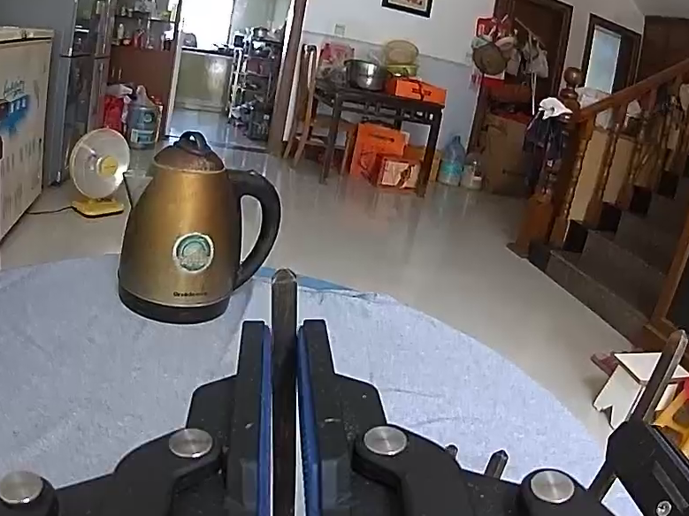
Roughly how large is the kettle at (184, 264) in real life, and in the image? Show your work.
Physical size ≈ 21.3 cm
Edge pixels: (159, 321), (228, 169)
Size in the image = √((228 - 159)² + (321 - 169)²) = 167 px
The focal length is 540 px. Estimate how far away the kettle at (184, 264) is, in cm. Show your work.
Depth = focal length × physical size / size in the image = 540 × 21.3 / 167 = 68.9 cm
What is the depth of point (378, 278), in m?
2.471
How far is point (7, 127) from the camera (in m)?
1.986
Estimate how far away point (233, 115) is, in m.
5.050
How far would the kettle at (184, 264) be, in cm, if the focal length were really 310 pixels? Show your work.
Depth = focal length × physical size / size in the image = 310 × 21.3 / 167 = 39.5 cm
